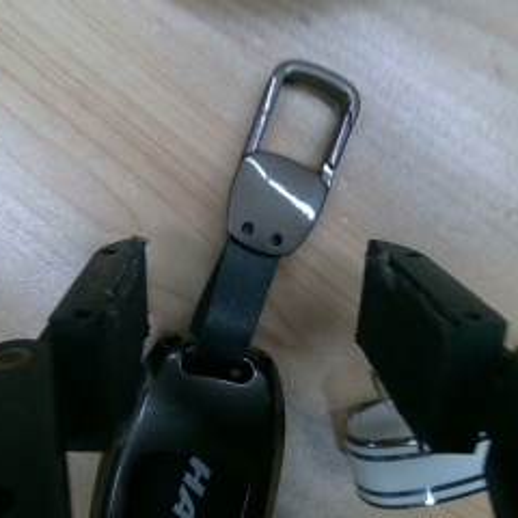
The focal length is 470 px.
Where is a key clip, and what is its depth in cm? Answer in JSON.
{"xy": [279, 191], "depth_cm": 10.1}
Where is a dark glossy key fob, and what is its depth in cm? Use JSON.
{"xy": [191, 467], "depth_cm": 10.1}
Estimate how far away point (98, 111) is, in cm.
10.7
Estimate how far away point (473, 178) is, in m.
0.11
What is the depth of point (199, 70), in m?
0.11
